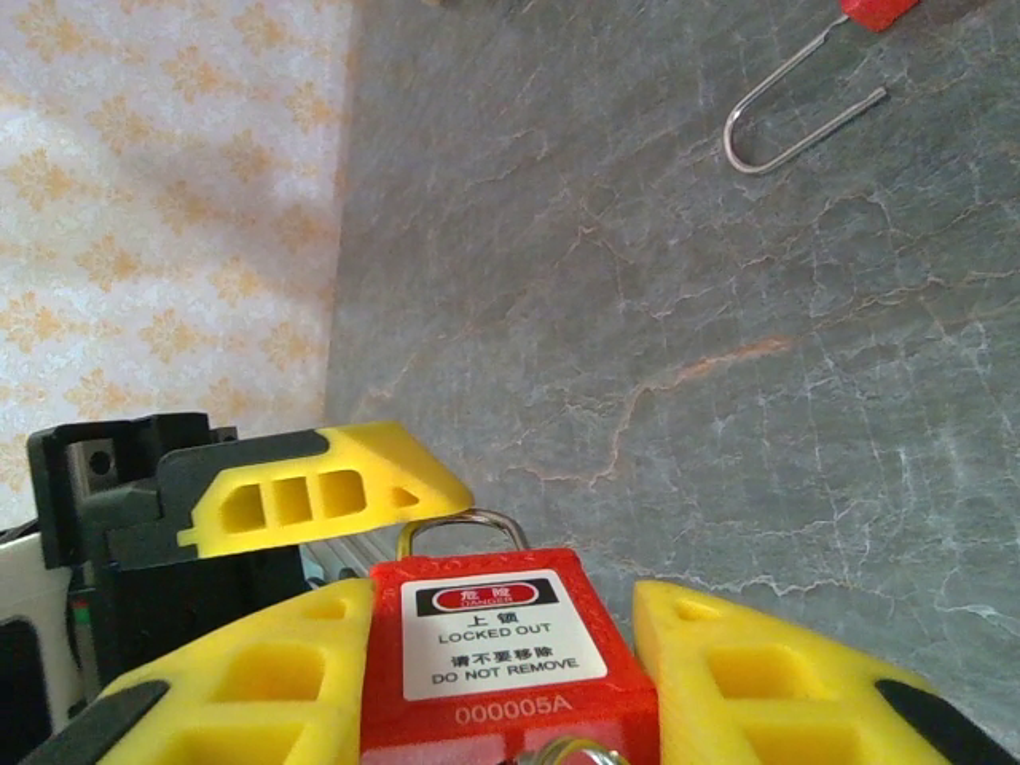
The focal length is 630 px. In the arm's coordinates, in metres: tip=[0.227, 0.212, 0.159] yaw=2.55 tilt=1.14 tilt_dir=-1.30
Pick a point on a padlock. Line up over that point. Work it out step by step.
Padlock: at (501, 657)
Where the gripper would land: (518, 611)
Gap right in the image ≈ 0.008 m, ignoring height (the point only appears left of the landing spot because of the viewpoint)
Gap up in the image ≈ -0.003 m
Image right, in the arm's axes = (cos(yaw), sin(yaw)) = (cos(2.55), sin(2.55)) = (-0.830, 0.558)
Image up, in the arm's axes = (-sin(yaw), cos(yaw)) = (-0.558, -0.830)
Move = gap right · image right + gap up · image up = 0.008 · (-0.830, 0.558) + (-0.003) · (-0.558, -0.830) = (-0.005, 0.007) m
Goal = tip + move = (0.227, 0.212) + (-0.005, 0.007) = (0.222, 0.219) m
Distance to move = √((-0.005)² + 0.007²) = 0.009 m
Lined up to begin with (within 0.02 m)? 0.009 < 0.02, so yes
